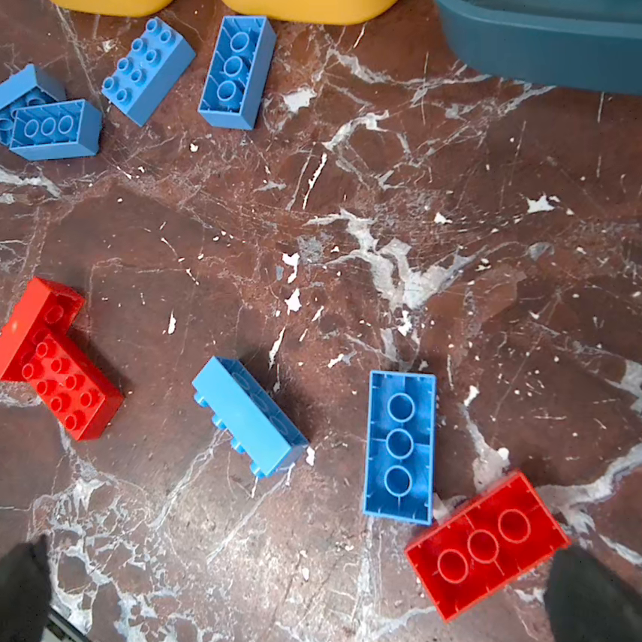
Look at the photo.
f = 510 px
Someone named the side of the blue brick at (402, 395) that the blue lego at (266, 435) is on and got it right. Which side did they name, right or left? left
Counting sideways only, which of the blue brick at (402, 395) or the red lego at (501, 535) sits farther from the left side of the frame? the red lego
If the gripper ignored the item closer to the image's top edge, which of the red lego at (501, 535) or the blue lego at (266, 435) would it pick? the red lego
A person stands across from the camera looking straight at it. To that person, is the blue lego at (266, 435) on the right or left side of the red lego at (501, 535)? right
